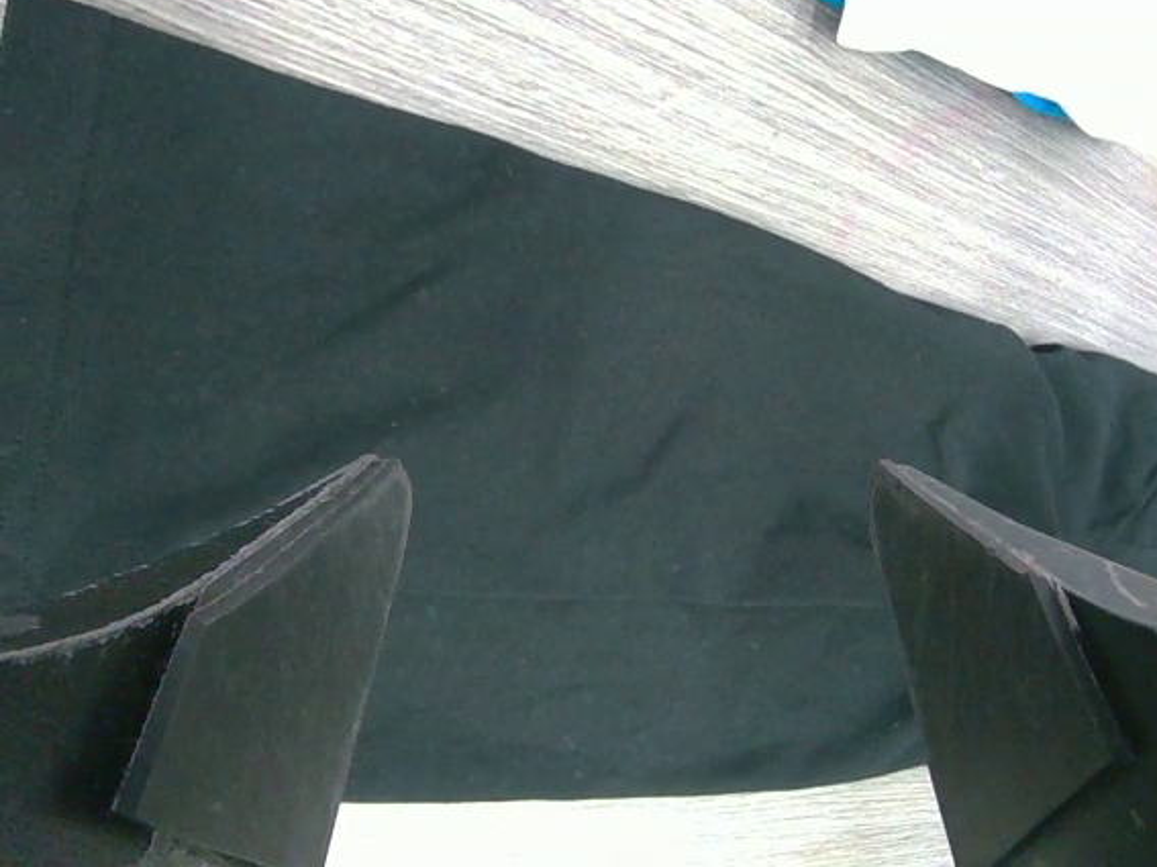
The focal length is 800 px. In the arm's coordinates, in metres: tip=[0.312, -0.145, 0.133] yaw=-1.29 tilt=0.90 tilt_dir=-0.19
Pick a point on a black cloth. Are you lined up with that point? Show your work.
Black cloth: at (274, 276)
Spot straight below the gripper: (454, 406)
Gap right in the picture ≈ -0.050 m
Gap up in the picture ≈ 0.039 m
Picture right, in the arm's axes = (cos(yaw), sin(yaw)) = (cos(-1.29), sin(-1.29)) = (0.277, -0.961)
Picture up, in the arm's axes = (-sin(yaw), cos(yaw)) = (0.961, 0.277)
Move = gap right × picture right + gap up × picture up = -0.050 × (0.277, -0.961) + 0.039 × (0.961, 0.277) = (0.024, 0.059) m
New position = tip + move = (0.312, -0.145) + (0.024, 0.059) = (0.336, -0.086) m
Length of the move = √(0.024² + 0.059²) = 0.064 m
Lined up (within 0.02 m)? 0.064 ≥ 0.02, so no
